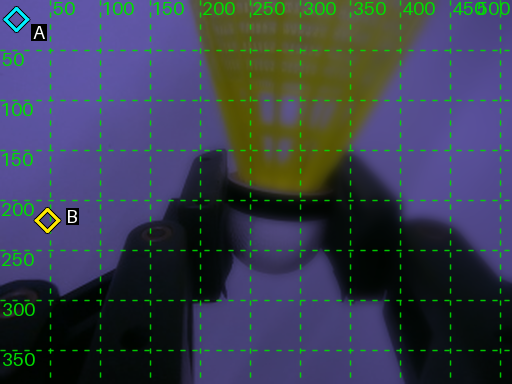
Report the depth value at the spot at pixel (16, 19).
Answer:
17.1 centimeters
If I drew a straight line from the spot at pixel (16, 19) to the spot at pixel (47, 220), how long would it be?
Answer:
10.3 centimeters
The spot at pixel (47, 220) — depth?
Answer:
16.3 centimeters
